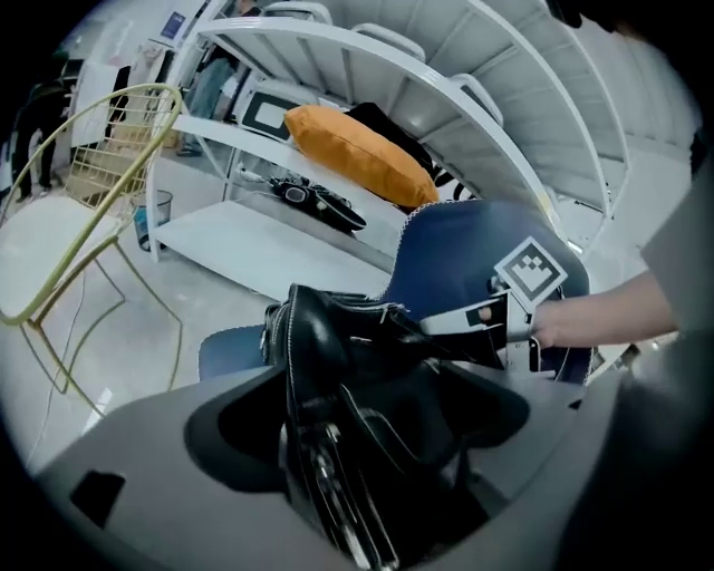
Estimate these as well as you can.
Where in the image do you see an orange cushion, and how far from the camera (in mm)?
358,155, 309 millimeters

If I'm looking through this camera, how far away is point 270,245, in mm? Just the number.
861

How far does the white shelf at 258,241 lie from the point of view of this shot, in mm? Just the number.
835

